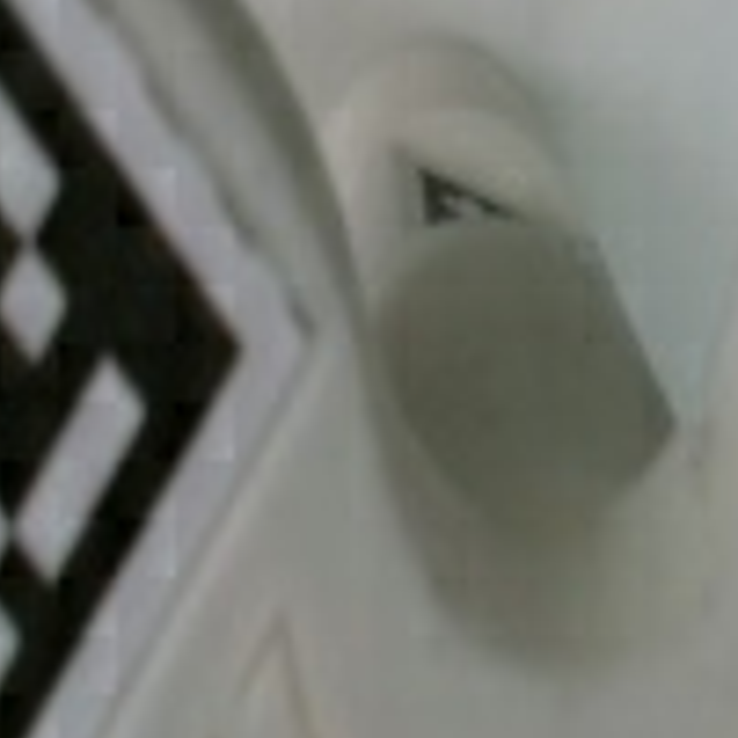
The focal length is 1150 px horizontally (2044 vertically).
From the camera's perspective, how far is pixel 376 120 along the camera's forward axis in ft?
0.460

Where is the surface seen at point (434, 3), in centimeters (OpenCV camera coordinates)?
(0.8, -2.6, 14.8)

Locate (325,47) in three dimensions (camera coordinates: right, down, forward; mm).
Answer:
(-5, -22, 144)

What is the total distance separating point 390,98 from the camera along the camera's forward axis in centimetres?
14.1

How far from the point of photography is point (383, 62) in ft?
0.472

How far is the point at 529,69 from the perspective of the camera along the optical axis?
0.524ft

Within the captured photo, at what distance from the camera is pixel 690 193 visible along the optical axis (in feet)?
0.491

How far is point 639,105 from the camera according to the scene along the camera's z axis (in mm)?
159

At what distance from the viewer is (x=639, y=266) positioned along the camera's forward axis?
149 millimetres

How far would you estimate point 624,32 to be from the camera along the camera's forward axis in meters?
0.166

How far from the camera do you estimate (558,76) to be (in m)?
0.161
